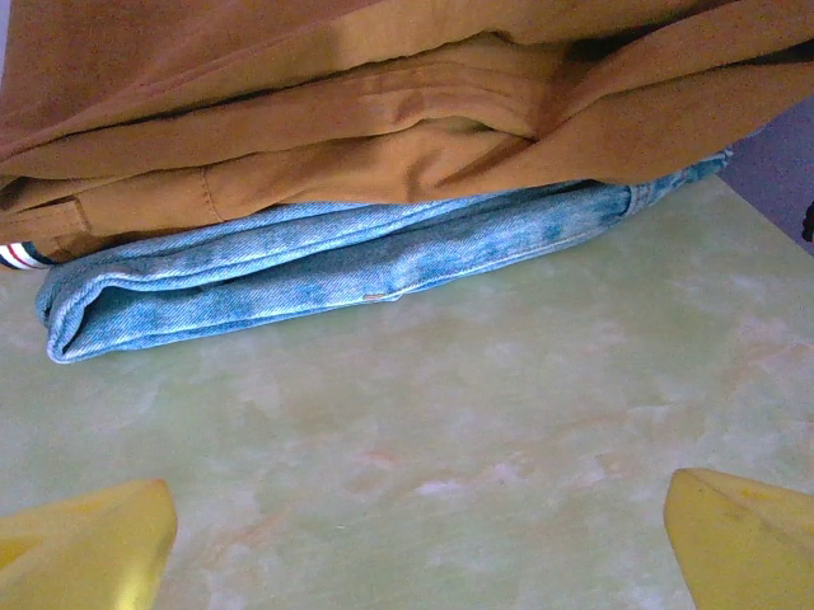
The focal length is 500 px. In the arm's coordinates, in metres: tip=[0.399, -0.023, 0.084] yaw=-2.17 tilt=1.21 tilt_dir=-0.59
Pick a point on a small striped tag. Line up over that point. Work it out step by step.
Small striped tag: at (19, 254)
Spot straight below the gripper: (426, 603)
Offset right in the image ≈ -0.164 m
Offset up in the image ≈ 0.120 m
Image right, in the arm's axes = (cos(yaw), sin(yaw)) = (cos(-2.17), sin(-2.17)) = (-0.564, -0.826)
Image up, in the arm's axes = (-sin(yaw), cos(yaw)) = (0.826, -0.564)
Move = offset right · image right + offset up · image up = -0.164 · (-0.564, -0.826) + 0.120 · (0.826, -0.564) = (0.192, 0.068) m
New position = tip + move = (0.399, -0.023) + (0.192, 0.068) = (0.591, 0.045) m
Distance to move = √(0.192² + 0.068²) = 0.204 m
Lined up already (within 0.02 m)? 0.204 ≥ 0.02, so no
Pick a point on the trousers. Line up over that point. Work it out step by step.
Trousers: at (383, 103)
Spot straight below the gripper: (426, 603)
Offset right in the image ≈ -0.011 m
Offset up in the image ≈ 0.155 m
Image right, in the arm's axes = (cos(yaw), sin(yaw)) = (cos(-2.17), sin(-2.17)) = (-0.564, -0.826)
Image up, in the arm's axes = (-sin(yaw), cos(yaw)) = (0.826, -0.564)
Move = offset right · image right + offset up · image up = -0.011 · (-0.564, -0.826) + 0.155 · (0.826, -0.564) = (0.134, -0.078) m
New position = tip + move = (0.399, -0.023) + (0.134, -0.078) = (0.533, -0.101) m
Distance to move = √(0.134² + (-0.078)²) = 0.155 m
Lined up already (within 0.02 m)? 0.155 ≥ 0.02, so no
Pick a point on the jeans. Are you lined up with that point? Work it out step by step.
Jeans: at (319, 267)
Spot straight below the gripper: (426, 603)
Offset right in the image ≈ -0.041 m
Offset up in the image ≈ 0.119 m
Image right, in the arm's axes = (cos(yaw), sin(yaw)) = (cos(-2.17), sin(-2.17)) = (-0.564, -0.826)
Image up, in the arm's axes = (-sin(yaw), cos(yaw)) = (0.826, -0.564)
Move = offset right · image right + offset up · image up = -0.041 · (-0.564, -0.826) + 0.119 · (0.826, -0.564) = (0.121, -0.033) m
New position = tip + move = (0.399, -0.023) + (0.121, -0.033) = (0.520, -0.056) m
Distance to move = √(0.121² + (-0.033)²) = 0.125 m
Lined up (within 0.02 m)? 0.125 ≥ 0.02, so no
